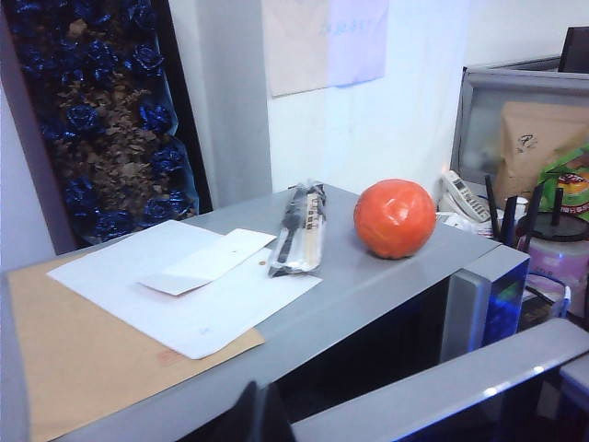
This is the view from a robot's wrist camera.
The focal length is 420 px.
> If a laser pointer's dot moved from the small round orange-red orange near [395, 217] to the brown card near [83, 369] on a screen displaying this picture, would it travel right or left?
left
> If you stuck a marker halfway between the brown card near [83, 369] and the small round orange-red orange near [395, 217], which side of the marker would the small round orange-red orange near [395, 217] be on, right or left?
right
